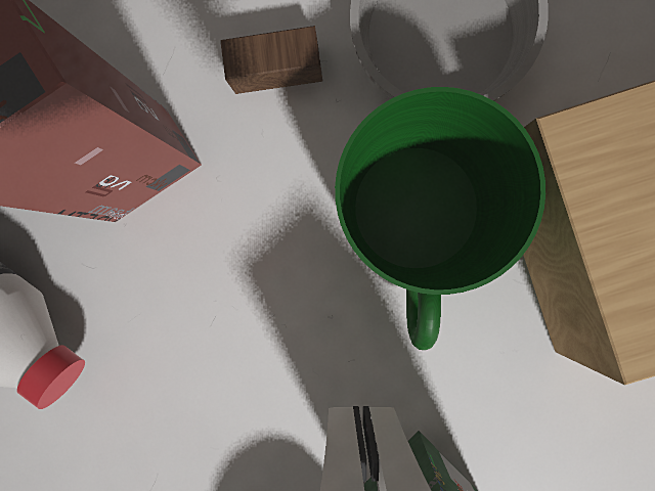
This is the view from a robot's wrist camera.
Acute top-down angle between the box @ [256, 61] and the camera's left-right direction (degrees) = 7°
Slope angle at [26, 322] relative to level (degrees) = 68°
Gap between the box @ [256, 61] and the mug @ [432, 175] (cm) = 4.9 centimetres
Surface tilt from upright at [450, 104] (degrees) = 1°
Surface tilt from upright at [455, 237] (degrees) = 90°
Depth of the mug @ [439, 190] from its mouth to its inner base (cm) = 7.3 centimetres
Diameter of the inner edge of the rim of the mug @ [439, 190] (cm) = 8.1 centimetres
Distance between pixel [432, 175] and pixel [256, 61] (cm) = 11.2 centimetres
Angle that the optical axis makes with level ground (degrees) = 87°
